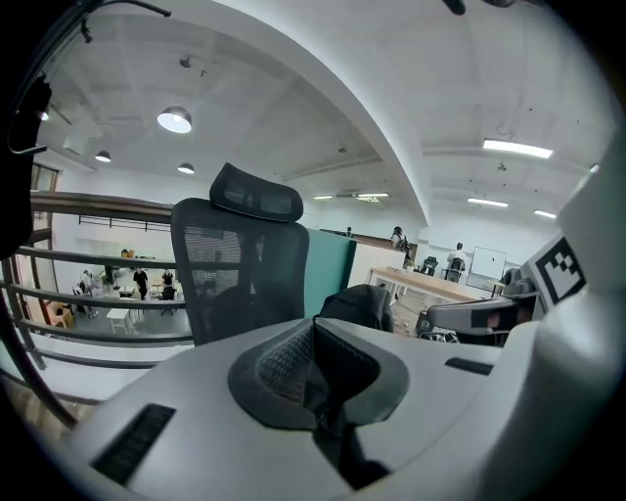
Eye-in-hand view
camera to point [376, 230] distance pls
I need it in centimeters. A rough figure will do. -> Roughly 573cm from the viewpoint.
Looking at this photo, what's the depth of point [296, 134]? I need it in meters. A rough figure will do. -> 3.19m.
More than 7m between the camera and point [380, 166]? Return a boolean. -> False
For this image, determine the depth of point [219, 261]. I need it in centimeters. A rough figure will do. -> Maybe 38cm.
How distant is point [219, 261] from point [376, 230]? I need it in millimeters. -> Around 6123mm, point to point.
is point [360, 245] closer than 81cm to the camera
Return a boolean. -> False
